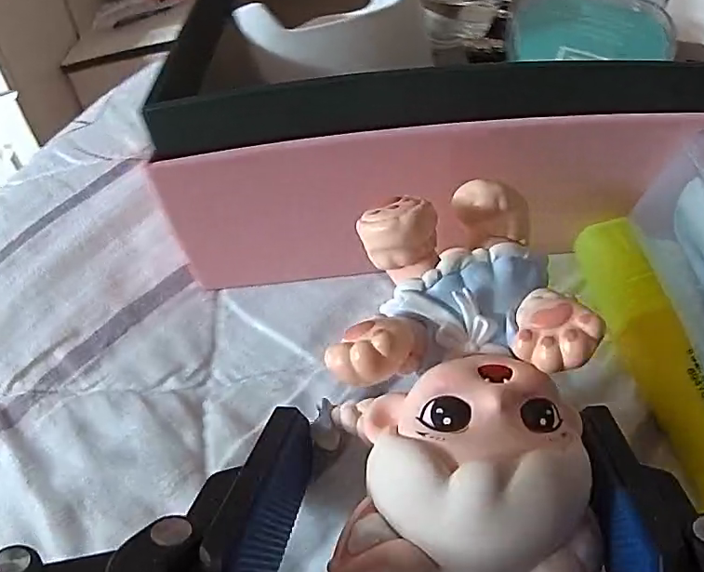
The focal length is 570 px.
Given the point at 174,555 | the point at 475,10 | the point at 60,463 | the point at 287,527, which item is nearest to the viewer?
the point at 174,555

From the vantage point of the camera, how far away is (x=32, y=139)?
2.865 ft

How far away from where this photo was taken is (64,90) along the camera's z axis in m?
0.949

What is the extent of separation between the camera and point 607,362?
4.97 inches

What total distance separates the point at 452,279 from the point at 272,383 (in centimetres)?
5.5

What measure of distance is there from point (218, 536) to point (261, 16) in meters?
0.125

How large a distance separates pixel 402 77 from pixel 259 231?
2.05 inches

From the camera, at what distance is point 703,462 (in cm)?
9.9

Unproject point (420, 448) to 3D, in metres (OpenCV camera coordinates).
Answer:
(0.010, 0.026, 0.088)

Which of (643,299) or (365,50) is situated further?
(365,50)

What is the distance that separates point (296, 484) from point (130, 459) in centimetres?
4.6

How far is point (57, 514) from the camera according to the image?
117 millimetres

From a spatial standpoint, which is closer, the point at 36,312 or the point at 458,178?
the point at 458,178

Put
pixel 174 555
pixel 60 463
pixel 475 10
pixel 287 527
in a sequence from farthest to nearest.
pixel 475 10
pixel 60 463
pixel 287 527
pixel 174 555

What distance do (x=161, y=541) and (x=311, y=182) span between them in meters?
0.082

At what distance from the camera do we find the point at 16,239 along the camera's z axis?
0.590ft

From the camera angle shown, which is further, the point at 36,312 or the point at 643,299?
the point at 36,312

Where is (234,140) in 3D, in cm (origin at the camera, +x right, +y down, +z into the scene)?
(-2.6, -3.1, 12.1)

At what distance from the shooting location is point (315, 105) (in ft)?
0.379

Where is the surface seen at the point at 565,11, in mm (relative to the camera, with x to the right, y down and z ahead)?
(67, -90, 162)

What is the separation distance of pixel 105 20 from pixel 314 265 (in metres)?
1.085

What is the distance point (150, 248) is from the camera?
16.9 centimetres

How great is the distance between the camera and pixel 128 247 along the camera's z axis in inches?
6.68
